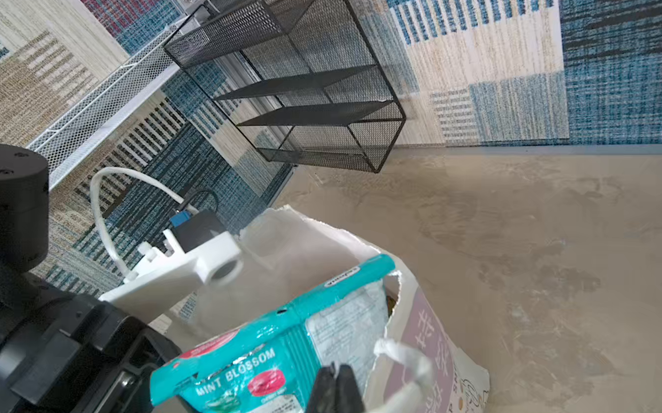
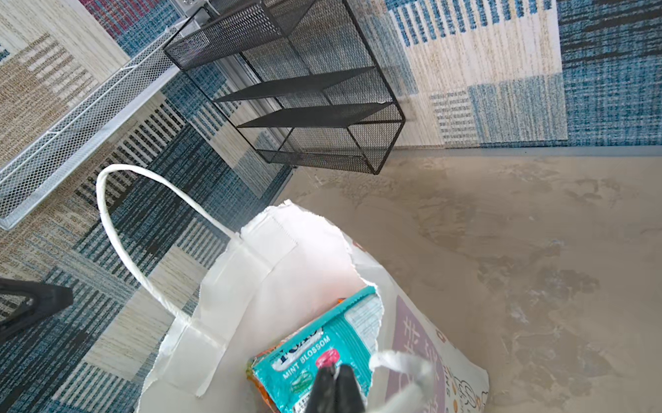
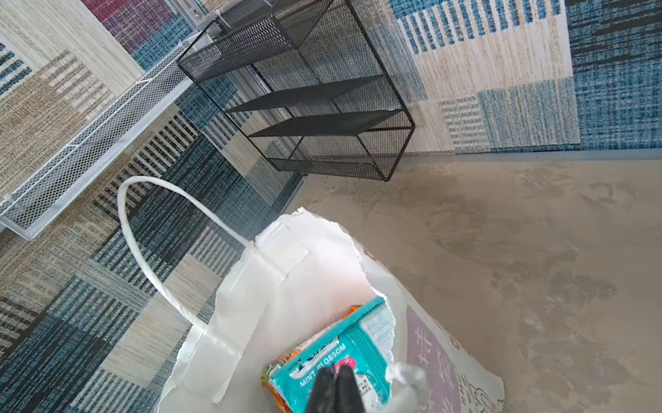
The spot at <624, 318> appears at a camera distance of 0.34 m.
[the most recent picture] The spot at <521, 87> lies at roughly 0.49 m from the camera.
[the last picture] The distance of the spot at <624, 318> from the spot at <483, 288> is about 0.14 m.
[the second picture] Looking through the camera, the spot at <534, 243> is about 0.43 m away.
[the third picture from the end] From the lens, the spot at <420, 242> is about 0.52 m away.
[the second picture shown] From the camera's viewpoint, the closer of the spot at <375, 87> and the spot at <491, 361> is the spot at <491, 361>.
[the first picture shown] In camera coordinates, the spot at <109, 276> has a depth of 0.66 m.
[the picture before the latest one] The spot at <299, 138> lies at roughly 0.80 m from the camera.
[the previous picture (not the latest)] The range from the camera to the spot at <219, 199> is 0.81 m.
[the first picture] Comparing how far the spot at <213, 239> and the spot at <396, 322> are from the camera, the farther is the spot at <213, 239>.
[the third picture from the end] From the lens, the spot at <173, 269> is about 0.22 m away.
